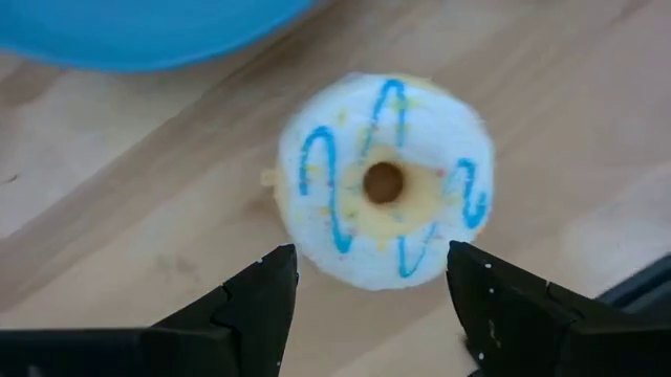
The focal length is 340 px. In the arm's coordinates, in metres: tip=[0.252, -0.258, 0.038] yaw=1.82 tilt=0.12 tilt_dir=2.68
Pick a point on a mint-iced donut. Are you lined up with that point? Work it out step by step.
Mint-iced donut: pixel (385, 171)
Going straight down, the gripper lands at: (362, 233)
Offset right in the picture ≈ 0.011 m
Offset up in the picture ≈ 0.021 m
Picture right, in the arm's axes = (cos(yaw), sin(yaw)) = (cos(1.82), sin(1.82)) = (-0.247, 0.969)
Picture up, in the arm's axes = (-sin(yaw), cos(yaw)) = (-0.969, -0.247)
Move = offset right × picture right + offset up × picture up = 0.011 × (-0.247, 0.969) + 0.021 × (-0.969, -0.247) = (-0.023, 0.005) m
Target = tip + move = (0.252, -0.258) + (-0.023, 0.005) = (0.229, -0.253) m
Distance to move = √((-0.023)² + 0.005²) = 0.024 m
Lined up (within 0.02 m)? 0.024 ≥ 0.02, so no
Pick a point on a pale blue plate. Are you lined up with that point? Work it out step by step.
Pale blue plate: pixel (127, 36)
Going straight down, the gripper lands at: (362, 233)
Offset right in the picture ≈ -0.084 m
Offset up in the picture ≈ 0.071 m
Picture right, in the arm's axes = (cos(yaw), sin(yaw)) = (cos(1.82), sin(1.82)) = (-0.247, 0.969)
Picture up, in the arm's axes = (-sin(yaw), cos(yaw)) = (-0.969, -0.247)
Move = offset right × picture right + offset up × picture up = -0.084 × (-0.247, 0.969) + 0.071 × (-0.969, -0.247) = (-0.048, -0.099) m
Target = tip + move = (0.252, -0.258) + (-0.048, -0.099) = (0.204, -0.357) m
Distance to move = √((-0.048)² + (-0.099)²) = 0.110 m
Lined up (within 0.02 m)? 0.110 ≥ 0.02, so no
